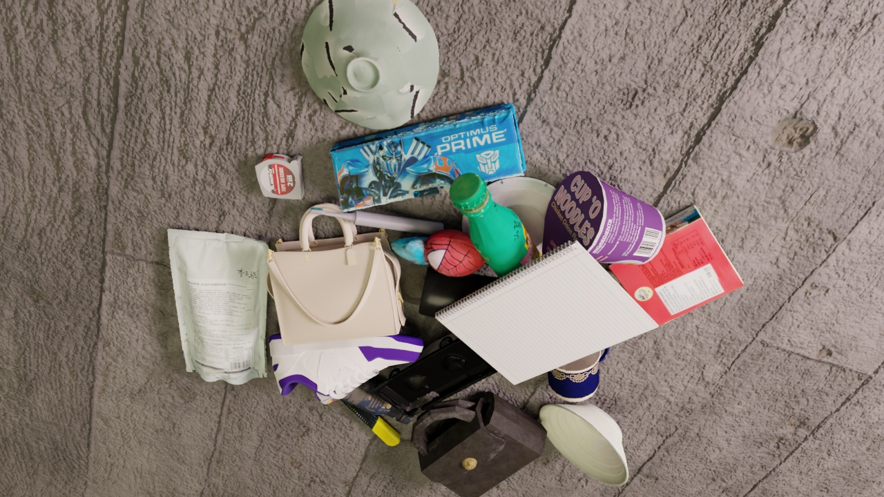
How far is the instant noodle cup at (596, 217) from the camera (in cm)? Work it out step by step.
Opposite edges: (544, 217), (664, 217)
Actual size: about 15.9 cm
Size in pixels = 664 - 544 = 120 px
Focal length: about 630 px
Distance = focal length * actual size / size in pixels = 630 * 15.9 / 120 = 83.5 cm
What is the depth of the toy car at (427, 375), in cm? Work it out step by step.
Opposite edges: (384, 400), (475, 352)
Actual size: about 16.6 cm
Size in pixels = sqrt((475 - 384)^2 + (400 - 352)^2) = 103 px
Distance = focal length * actual size / size in pixels = 630 * 16.6 / 103 = 101.5 cm
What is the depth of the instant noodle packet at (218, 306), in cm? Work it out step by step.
Opposite edges: (214, 232), (212, 382)
Actual size: about 23.4 cm
Size in pixels = sqrt((214 - 212)^2 + (382 - 232)^2) = 150 px
Distance = focal length * actual size / size in pixels = 630 * 23.4 / 150 = 98.3 cm
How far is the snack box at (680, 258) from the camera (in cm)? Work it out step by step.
Opposite edges: (632, 298), (719, 243)
Actual size: about 14.9 cm
Size in pixels = sqrt((719 - 632)^2 + (298 - 243)^2) = 103 px
Distance = focal length * actual size / size in pixels = 630 * 14.9 / 103 = 91.1 cm
